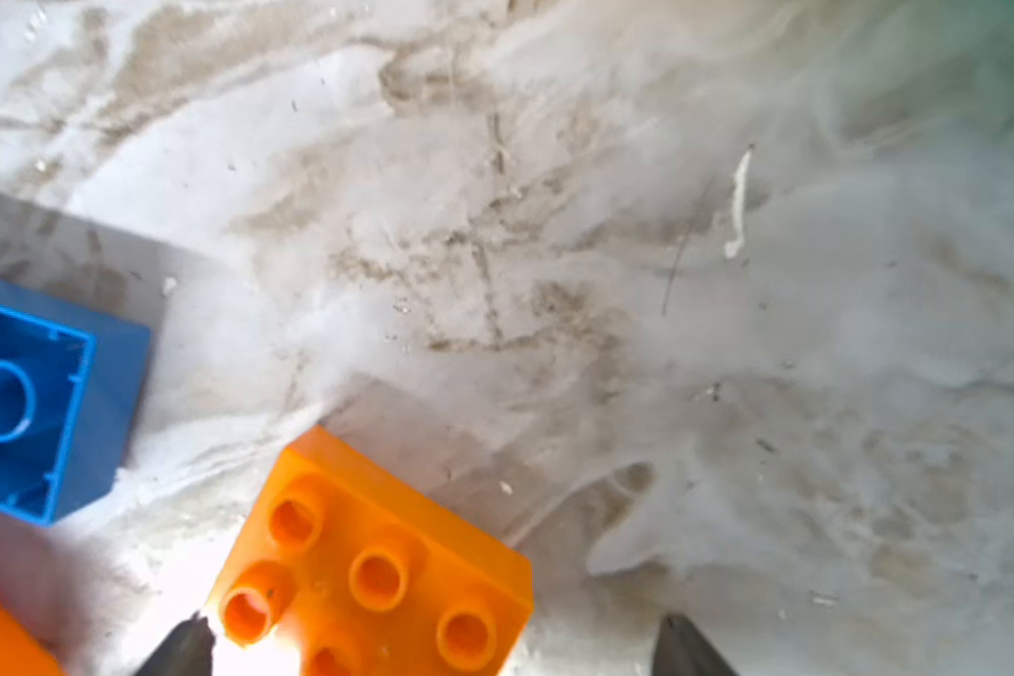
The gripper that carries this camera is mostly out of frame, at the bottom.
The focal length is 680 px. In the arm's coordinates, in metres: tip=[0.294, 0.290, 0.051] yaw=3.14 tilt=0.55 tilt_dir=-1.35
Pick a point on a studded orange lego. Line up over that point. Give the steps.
Studded orange lego: at (363, 579)
Spot straight below the gripper: (447, 625)
Offset right in the picture ~ -0.013 m
Offset up in the picture ~ 0.006 m
Picture right, in the arm's axes = (cos(yaw), sin(yaw)) = (cos(3.14), sin(3.14)) = (-1.000, 0.002)
Picture up, in the arm's axes = (-sin(yaw), cos(yaw)) = (-0.002, -1.000)
Move = offset right * picture right + offset up * picture up = -0.013 * (-1.000, 0.002) + 0.006 * (-0.002, -1.000) = (0.013, -0.006) m
New position = tip + move = (0.294, 0.290) + (0.013, -0.006) = (0.307, 0.284) m
Distance to move = sqrt(0.013**2 + (-0.006)**2) = 0.014 m
Already lined up (within 0.02 m)? 0.014 < 0.02, so yes
